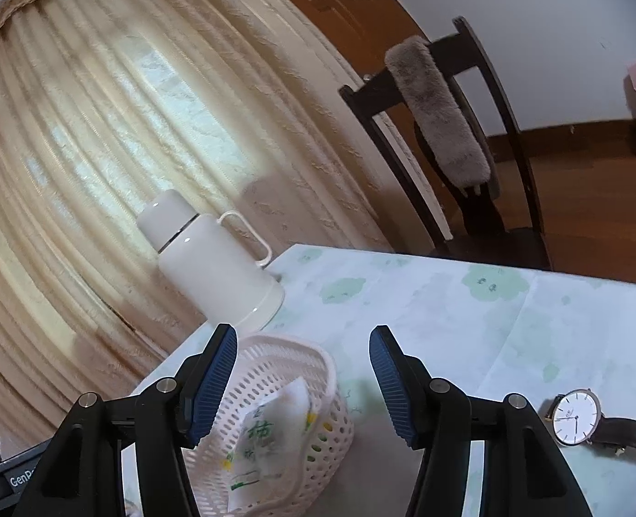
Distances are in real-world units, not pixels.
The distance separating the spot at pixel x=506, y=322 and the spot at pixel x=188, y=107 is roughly 1.060 m.
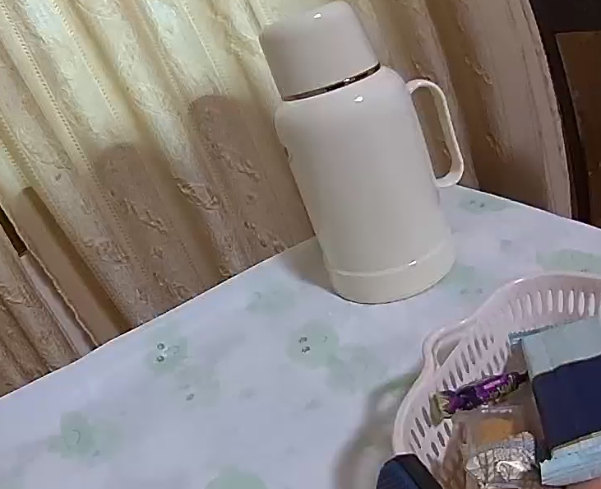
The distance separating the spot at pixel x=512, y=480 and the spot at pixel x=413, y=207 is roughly 0.264 m.
